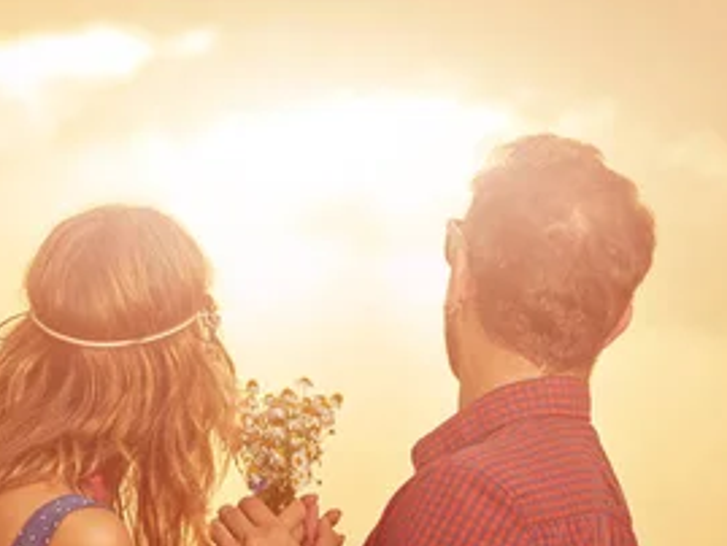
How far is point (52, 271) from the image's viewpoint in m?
2.92

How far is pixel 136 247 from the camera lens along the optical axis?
2.94m

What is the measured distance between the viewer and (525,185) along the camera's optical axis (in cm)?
274

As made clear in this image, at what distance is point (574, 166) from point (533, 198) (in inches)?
4.1

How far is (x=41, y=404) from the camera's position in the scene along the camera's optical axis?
2916 millimetres

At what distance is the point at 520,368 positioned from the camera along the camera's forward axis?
2.79 metres

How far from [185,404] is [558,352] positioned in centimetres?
76

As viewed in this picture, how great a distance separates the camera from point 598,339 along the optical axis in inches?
110

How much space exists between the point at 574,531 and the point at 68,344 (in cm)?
104

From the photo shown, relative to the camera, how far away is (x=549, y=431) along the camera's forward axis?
2756 millimetres

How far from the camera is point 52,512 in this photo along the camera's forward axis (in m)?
2.74

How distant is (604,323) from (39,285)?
3.60 ft

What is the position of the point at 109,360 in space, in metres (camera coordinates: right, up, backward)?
(-0.50, -0.17, -2.90)

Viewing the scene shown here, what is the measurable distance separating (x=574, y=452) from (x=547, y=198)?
0.47m

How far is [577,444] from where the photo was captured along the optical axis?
279 centimetres

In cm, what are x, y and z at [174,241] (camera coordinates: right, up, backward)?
(-38, 6, -299)

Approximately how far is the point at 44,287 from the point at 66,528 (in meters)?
0.49

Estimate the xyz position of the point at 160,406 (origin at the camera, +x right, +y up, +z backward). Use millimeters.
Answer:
(-404, -266, -2950)
